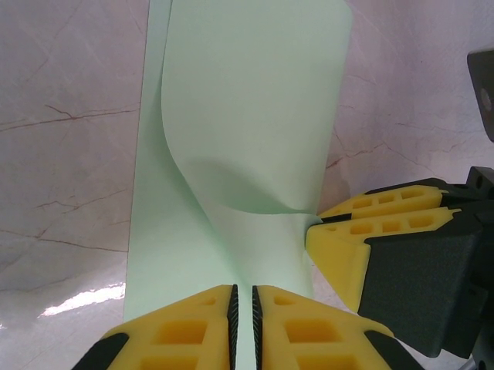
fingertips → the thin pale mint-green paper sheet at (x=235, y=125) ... 7.0 cm
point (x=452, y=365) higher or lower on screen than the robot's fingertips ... lower
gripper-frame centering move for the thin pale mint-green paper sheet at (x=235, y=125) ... 0.4 cm left, 3.9 cm up
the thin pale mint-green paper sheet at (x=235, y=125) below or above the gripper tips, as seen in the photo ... above
